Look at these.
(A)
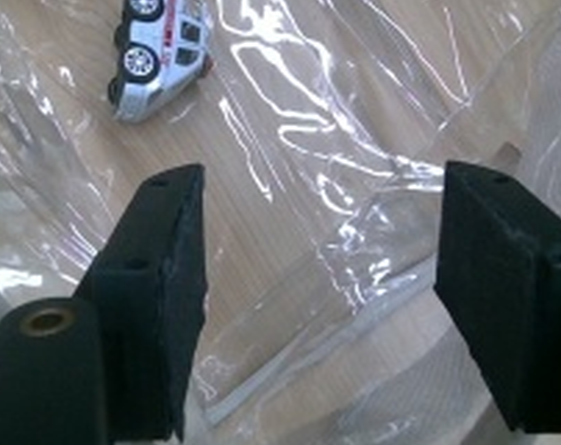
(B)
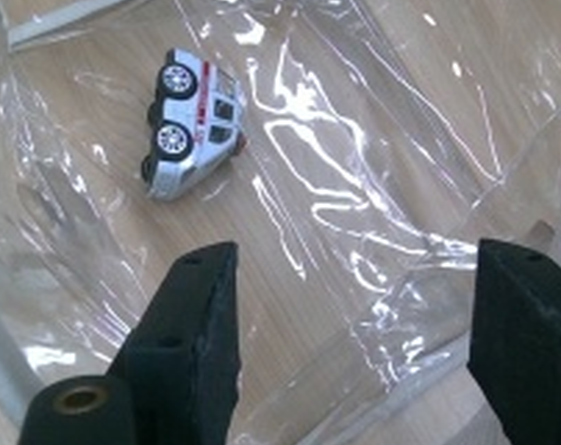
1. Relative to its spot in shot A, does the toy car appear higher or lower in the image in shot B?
lower
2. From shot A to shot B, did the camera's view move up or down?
up
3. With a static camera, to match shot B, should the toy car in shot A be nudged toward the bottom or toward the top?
toward the bottom
